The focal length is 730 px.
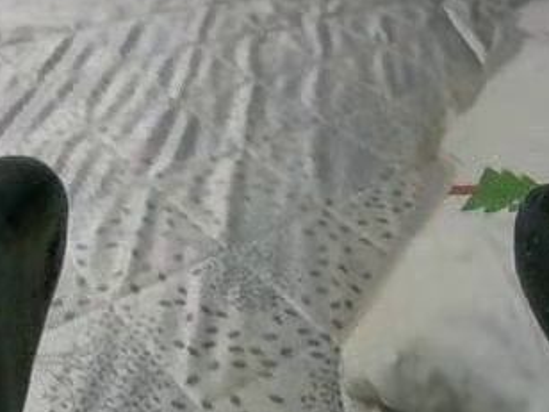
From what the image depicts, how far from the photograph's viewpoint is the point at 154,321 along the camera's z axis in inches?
18.15

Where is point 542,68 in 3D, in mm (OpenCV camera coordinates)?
(184, -95, 500)

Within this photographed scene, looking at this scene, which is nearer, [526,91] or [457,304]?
[457,304]

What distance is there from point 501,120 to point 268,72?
1.095ft

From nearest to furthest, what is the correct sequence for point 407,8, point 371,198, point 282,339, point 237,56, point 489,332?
point 489,332, point 282,339, point 371,198, point 237,56, point 407,8

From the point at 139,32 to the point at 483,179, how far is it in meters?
0.492

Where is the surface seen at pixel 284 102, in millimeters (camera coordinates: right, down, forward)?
(10, -101, 709)

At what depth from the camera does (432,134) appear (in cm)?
69.3

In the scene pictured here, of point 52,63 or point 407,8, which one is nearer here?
point 52,63

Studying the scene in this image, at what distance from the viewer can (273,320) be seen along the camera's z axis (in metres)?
0.475

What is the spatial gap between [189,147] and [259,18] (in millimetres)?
297

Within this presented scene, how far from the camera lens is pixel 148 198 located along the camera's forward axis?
0.559 meters

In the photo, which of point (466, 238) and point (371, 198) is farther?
point (371, 198)

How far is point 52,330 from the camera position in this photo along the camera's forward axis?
0.445 m

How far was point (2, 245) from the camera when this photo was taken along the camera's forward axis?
3.02 inches

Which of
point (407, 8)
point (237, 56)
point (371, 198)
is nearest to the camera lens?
point (371, 198)

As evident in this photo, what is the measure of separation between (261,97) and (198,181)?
0.158m

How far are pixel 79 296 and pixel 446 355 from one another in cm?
23.8

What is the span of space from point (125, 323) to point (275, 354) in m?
0.095

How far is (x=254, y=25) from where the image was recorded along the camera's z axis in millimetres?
843

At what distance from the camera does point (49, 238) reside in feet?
0.312

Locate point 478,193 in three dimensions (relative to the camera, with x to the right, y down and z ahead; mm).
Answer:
(113, -7, 409)

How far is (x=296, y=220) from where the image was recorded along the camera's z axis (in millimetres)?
561
